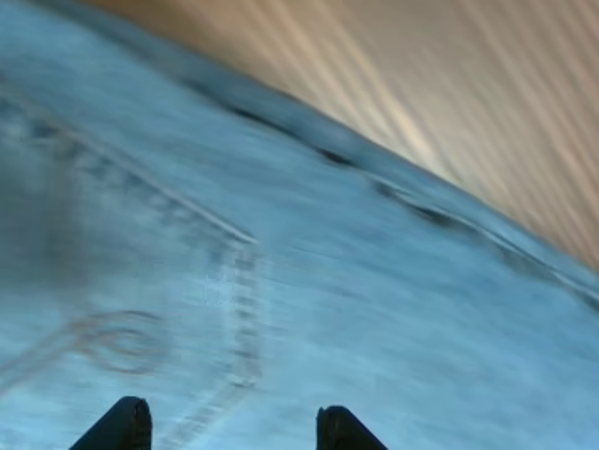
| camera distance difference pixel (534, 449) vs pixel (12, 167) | 3.1 inches. |
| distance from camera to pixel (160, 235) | 8.7 inches. |
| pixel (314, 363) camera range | 9.7 inches. |
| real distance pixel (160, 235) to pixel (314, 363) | 3.6 inches. |
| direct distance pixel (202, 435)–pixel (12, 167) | 5.7 inches. |
